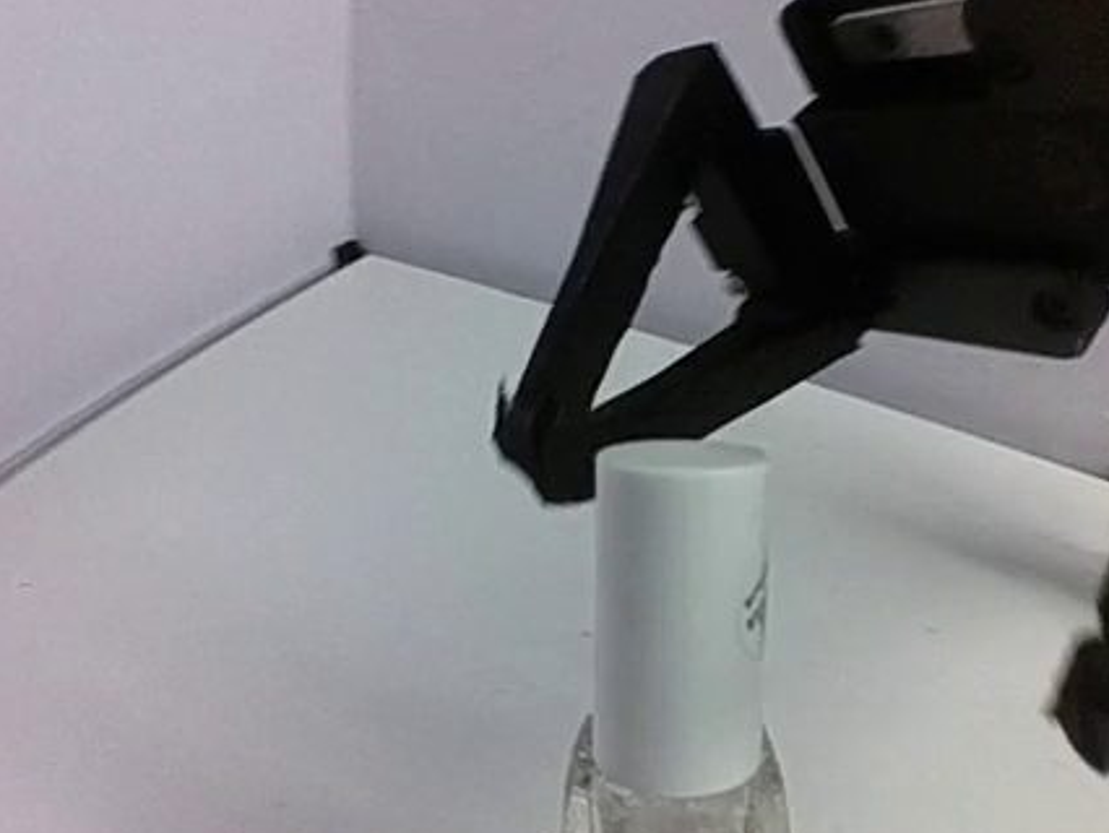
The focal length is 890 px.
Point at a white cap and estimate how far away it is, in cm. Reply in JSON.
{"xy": [683, 503], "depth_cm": 7.4}
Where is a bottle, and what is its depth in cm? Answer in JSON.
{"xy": [678, 818], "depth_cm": 7.6}
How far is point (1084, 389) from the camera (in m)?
0.646
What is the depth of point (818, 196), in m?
0.155
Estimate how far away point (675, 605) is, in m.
0.075
